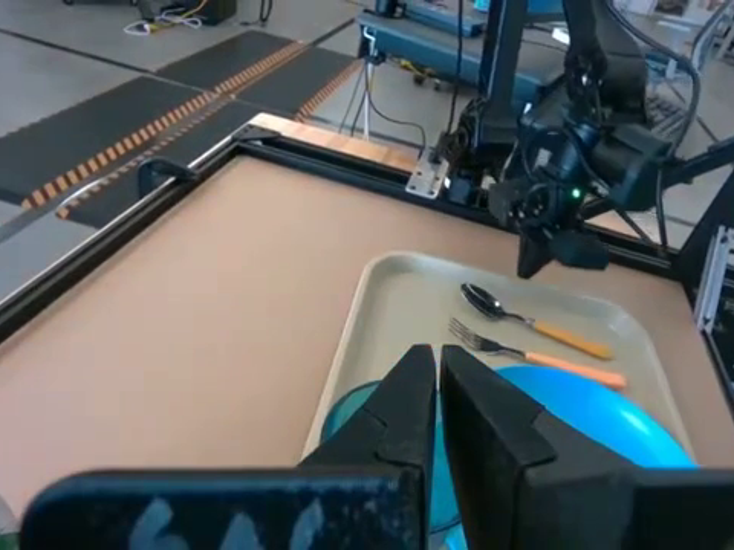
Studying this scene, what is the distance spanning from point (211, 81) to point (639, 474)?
4.01m

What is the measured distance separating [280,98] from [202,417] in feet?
11.32

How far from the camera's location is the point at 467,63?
1083mm

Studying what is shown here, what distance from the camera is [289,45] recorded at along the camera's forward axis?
4.58 meters

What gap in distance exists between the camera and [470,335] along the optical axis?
1.921 feet

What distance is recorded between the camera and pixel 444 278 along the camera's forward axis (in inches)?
26.34

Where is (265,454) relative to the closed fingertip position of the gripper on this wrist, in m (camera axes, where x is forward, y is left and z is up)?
(0.334, 0.106, -0.139)

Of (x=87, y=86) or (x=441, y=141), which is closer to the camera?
(x=441, y=141)

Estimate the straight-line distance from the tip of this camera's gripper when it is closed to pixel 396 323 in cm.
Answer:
48.3

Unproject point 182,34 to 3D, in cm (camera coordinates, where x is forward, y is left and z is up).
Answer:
(430.1, 156.4, 205.1)

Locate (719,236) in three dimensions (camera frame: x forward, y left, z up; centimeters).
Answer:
(70.8, -52.5, 5.8)

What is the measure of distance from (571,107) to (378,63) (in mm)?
898

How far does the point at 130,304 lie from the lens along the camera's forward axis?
55.3cm

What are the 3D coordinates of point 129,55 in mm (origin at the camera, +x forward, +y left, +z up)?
(3737, 1747, 1617)

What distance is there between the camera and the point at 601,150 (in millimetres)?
492

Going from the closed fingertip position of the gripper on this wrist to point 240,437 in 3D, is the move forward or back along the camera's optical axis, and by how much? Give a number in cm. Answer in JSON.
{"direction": "forward", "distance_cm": 34.4}

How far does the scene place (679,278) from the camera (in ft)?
2.52

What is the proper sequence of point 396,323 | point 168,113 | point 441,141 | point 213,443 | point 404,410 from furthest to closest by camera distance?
point 168,113 > point 441,141 > point 396,323 > point 213,443 > point 404,410

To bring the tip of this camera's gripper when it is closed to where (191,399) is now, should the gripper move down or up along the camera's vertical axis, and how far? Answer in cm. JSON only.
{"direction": "down", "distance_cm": 9.7}

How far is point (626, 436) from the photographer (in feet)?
1.52

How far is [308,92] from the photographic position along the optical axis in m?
3.75

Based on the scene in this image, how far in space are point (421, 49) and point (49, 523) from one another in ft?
4.08

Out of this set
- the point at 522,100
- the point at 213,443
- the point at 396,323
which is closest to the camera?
the point at 213,443

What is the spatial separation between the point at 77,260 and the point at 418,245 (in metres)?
0.43

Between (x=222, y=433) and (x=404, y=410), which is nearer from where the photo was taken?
(x=404, y=410)

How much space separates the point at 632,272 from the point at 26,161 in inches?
106.92
